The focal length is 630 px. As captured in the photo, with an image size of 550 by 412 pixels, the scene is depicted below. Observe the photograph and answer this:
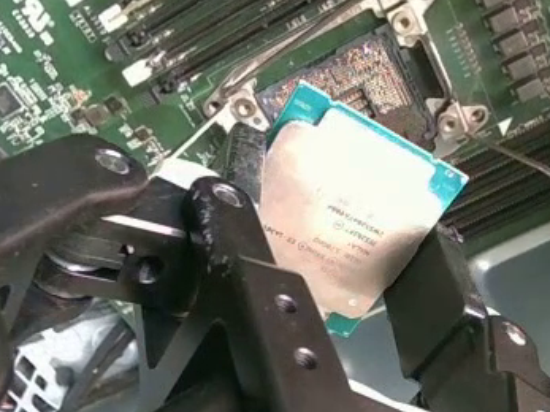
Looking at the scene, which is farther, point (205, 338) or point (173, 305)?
point (173, 305)

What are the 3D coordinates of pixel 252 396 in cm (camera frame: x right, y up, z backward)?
(-0.3, -2.3, -7.3)

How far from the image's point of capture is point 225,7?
0.243m

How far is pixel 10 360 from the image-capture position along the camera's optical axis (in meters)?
0.064

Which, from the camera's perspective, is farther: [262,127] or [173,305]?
[262,127]

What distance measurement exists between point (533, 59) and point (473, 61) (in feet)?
0.080

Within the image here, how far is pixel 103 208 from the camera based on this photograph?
9.9 centimetres

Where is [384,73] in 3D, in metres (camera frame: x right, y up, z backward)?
(0.044, 0.053, -0.255)

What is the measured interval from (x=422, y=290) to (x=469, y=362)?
0.084 ft

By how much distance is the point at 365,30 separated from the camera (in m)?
0.249

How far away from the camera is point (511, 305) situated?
261mm

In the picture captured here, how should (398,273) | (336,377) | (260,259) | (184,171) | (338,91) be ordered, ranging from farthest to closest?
(338,91)
(398,273)
(184,171)
(260,259)
(336,377)

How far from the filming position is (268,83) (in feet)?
0.846

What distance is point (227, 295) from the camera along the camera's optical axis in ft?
0.287

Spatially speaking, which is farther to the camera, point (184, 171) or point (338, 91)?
point (338, 91)

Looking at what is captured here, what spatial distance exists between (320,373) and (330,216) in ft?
0.219

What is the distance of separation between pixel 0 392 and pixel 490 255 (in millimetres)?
264

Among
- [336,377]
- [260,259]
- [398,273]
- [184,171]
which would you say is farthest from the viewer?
[398,273]

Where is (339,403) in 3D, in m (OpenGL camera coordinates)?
(0.008, -0.023, -0.073)

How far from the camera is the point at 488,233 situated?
0.950 ft

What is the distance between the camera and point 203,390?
0.076 metres

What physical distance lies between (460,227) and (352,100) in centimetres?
8.0

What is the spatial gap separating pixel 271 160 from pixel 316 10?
0.420ft
